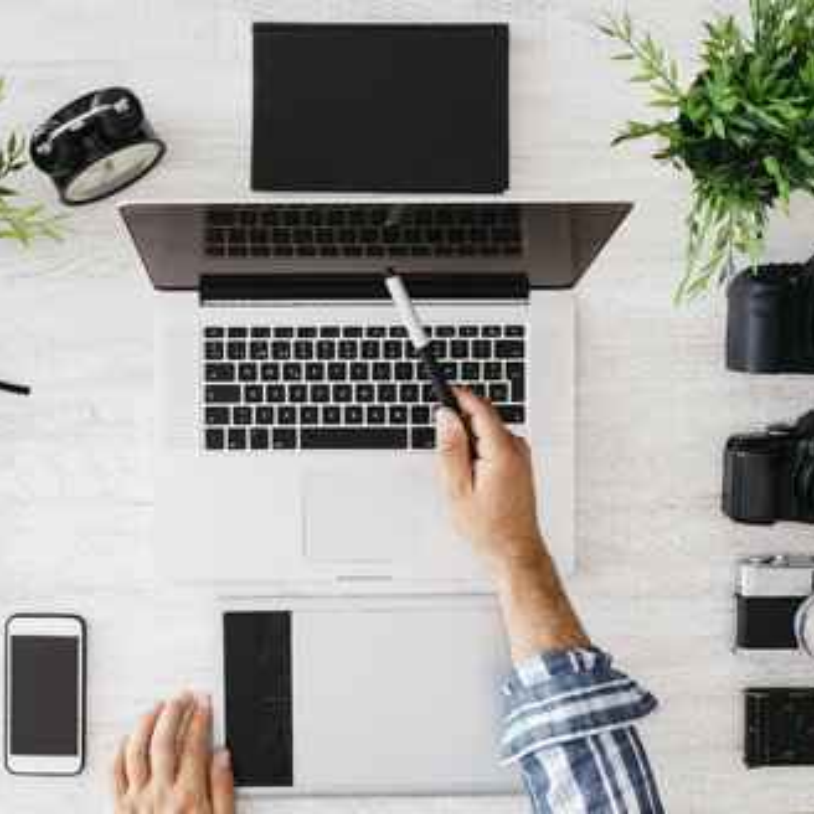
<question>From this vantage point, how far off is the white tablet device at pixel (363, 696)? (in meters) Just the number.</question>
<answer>1.059</answer>
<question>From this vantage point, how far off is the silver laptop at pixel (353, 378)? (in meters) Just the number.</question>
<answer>1.039</answer>
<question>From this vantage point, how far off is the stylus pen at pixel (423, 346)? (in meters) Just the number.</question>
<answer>0.994</answer>
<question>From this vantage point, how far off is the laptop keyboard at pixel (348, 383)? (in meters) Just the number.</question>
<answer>1.040</answer>
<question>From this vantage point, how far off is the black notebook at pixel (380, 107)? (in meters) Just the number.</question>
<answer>1.031</answer>
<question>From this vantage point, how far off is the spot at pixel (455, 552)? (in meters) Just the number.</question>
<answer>1.045</answer>
